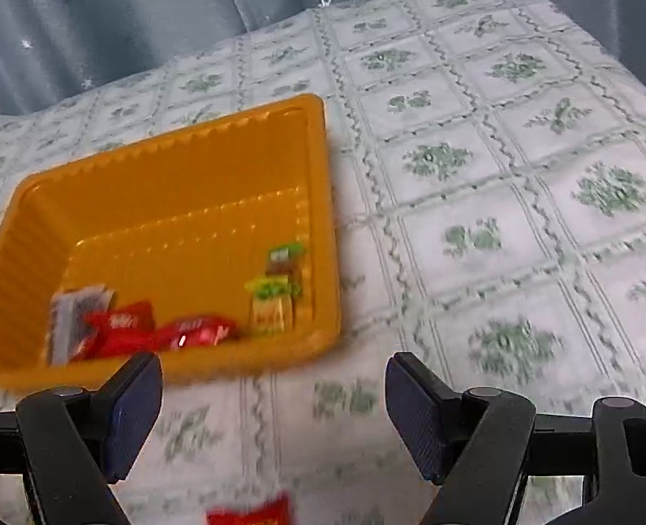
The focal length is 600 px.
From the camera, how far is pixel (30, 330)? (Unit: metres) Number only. 0.428
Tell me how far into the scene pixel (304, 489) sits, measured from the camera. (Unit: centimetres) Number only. 30.7
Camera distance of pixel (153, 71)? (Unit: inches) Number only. 29.1
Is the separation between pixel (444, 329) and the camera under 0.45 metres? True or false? true
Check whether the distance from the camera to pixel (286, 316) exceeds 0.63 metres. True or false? false
